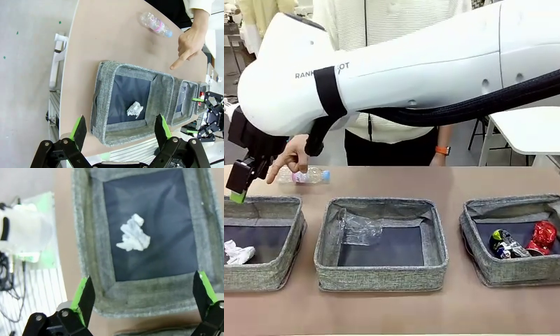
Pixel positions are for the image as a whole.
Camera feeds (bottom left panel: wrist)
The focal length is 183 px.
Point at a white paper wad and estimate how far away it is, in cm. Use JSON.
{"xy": [134, 234], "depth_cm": 33.1}
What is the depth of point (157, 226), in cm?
34.2
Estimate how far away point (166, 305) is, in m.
0.261
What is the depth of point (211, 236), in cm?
31.0
